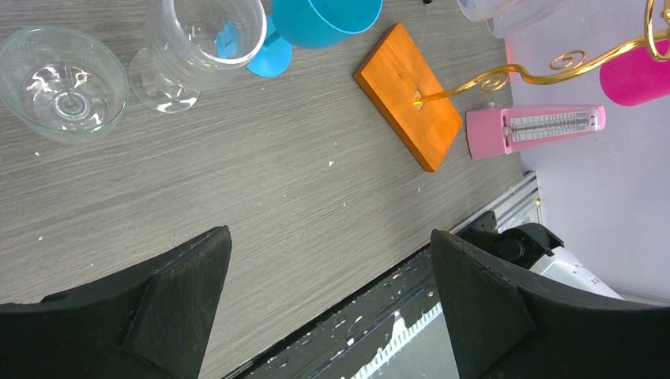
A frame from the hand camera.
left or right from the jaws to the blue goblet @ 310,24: left
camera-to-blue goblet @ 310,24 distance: 273 mm
